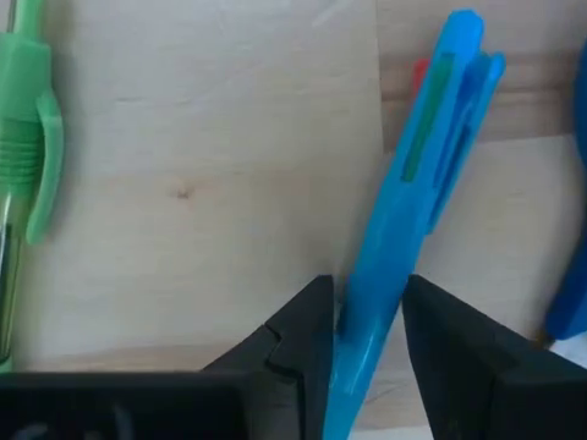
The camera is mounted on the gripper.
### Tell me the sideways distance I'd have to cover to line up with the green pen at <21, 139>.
3.2 inches to the left

